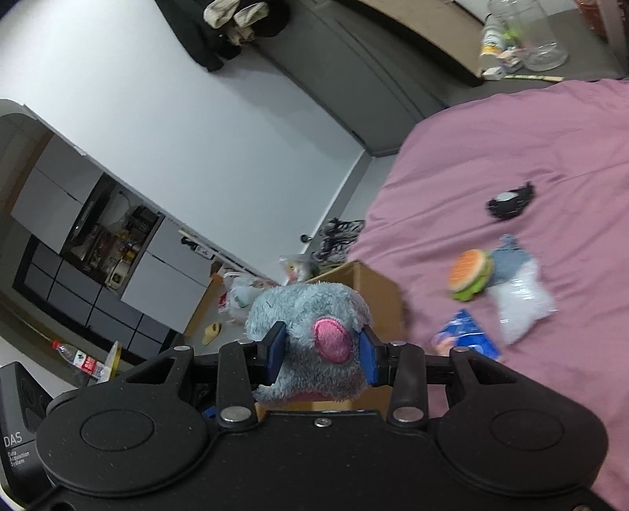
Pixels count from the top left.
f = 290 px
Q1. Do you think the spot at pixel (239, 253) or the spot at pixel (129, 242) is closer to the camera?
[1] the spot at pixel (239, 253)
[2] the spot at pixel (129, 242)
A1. 1

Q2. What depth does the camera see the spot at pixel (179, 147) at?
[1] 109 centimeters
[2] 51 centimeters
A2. 1

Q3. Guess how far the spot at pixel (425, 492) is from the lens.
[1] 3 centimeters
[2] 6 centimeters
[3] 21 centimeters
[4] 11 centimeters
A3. 1

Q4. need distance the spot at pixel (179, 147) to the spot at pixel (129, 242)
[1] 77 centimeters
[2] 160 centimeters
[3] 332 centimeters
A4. 2

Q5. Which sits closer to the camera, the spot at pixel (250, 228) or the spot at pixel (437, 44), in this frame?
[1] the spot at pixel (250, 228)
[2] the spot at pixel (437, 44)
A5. 2

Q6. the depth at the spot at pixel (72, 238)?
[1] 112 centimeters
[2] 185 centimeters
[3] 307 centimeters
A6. 2

